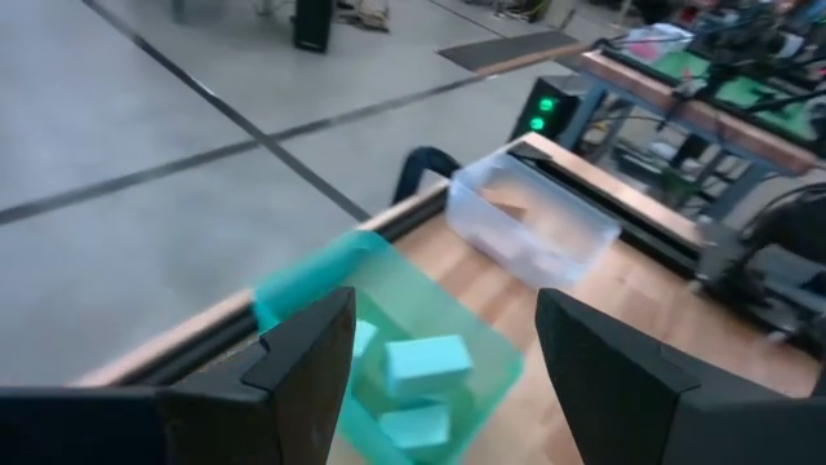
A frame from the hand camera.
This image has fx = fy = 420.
(1) Give me the width of the small teal block located at (429, 366), please. Report lengths in centimeters. Just the number.
Solution: 4
(2) What is the maximum extent of the small teal block located at (429, 366), in centimeters? Just the number.
Solution: 6
(3) Depth of the small teal block located at (429, 366) from the viewer, in centimeters? Just the number.
Solution: 30
